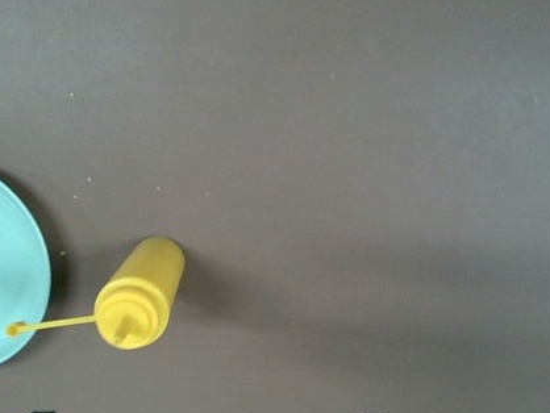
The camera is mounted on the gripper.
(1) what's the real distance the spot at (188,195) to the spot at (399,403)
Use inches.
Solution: Straight-line distance, the spot at (188,195) to the spot at (399,403): 10.9 in.
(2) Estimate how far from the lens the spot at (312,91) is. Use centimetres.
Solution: In camera coordinates, the spot at (312,91) has a depth of 43.6 cm.
